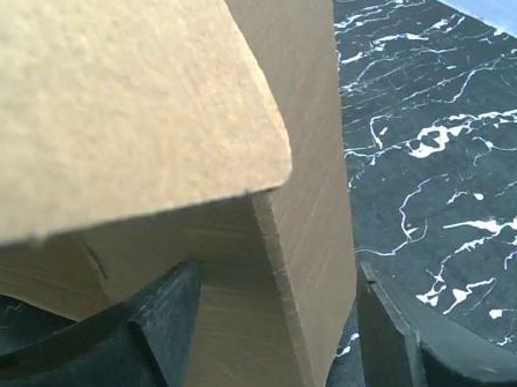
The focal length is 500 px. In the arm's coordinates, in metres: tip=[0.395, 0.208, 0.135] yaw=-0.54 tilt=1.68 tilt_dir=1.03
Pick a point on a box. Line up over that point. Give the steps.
Box: at (270, 244)
Spot straight below the gripper: (274, 271)
Error right in the picture ≈ -0.001 m
Error up in the picture ≈ 0.001 m
Picture right, in the arm's axes = (cos(yaw), sin(yaw)) = (cos(-0.54), sin(-0.54)) = (0.858, -0.514)
Picture up, in the arm's axes = (-sin(yaw), cos(yaw)) = (0.514, 0.858)
Move = error right · picture right + error up · picture up = -0.001 · (0.858, -0.514) + 0.001 · (0.514, 0.858) = (0.000, 0.001) m
Target = tip + move = (0.395, 0.208) + (0.000, 0.001) = (0.395, 0.209) m
Length of the move = √(0.000² + 0.001²) = 0.001 m
Lined up before the move (within 0.02 m)? 0.001 < 0.02, so yes
